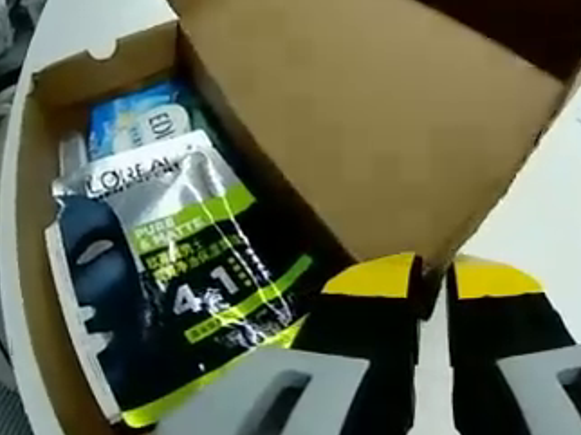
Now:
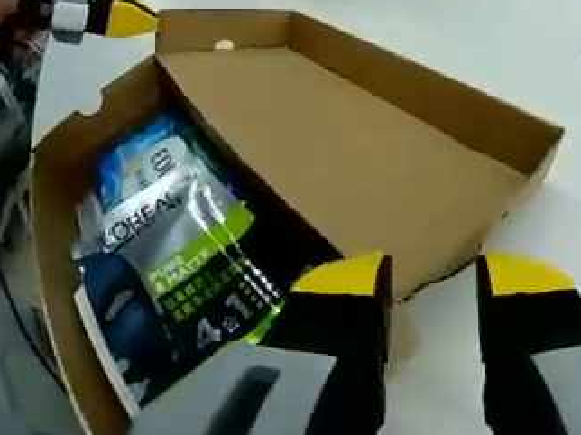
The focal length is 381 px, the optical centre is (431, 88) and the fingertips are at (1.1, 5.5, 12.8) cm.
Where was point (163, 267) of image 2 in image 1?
[151, 226]
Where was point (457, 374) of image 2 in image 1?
[426, 378]
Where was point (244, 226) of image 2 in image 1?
[243, 205]
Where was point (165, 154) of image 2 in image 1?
[165, 118]
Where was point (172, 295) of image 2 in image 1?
[155, 254]
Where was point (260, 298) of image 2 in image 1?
[249, 277]
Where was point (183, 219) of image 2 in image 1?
[179, 184]
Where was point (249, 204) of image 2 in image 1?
[251, 186]
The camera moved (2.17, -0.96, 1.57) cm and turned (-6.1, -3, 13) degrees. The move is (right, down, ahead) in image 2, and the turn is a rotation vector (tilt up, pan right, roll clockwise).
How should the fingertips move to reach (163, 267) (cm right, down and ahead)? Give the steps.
In image 1: (151, 226)
Lens distortion: too large to triangulate
Depth by eye ≈ 14.5 cm
Right of the camera ≈ -13.9 cm
Down from the camera ≈ 9.3 cm
Offset = (right, down, depth) - fingertips = (-13.9, 9.3, 14.5) - (1.1, 5.5, 12.8) = (-15.0, 3.8, 1.7) cm
If I closed now, would that point be between the fingertips? no
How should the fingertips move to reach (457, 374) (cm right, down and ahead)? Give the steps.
In image 1: (426, 378)
Lens distortion: too large to triangulate
Depth by eye ≈ 16.0 cm
Right of the camera ≈ 1.4 cm
Down from the camera ≈ 15.2 cm
Offset = (right, down, depth) - fingertips = (1.4, 15.2, 16.0) - (1.1, 5.5, 12.8) = (0.3, 9.7, 3.2) cm
If I closed now, would that point be between the fingertips? no
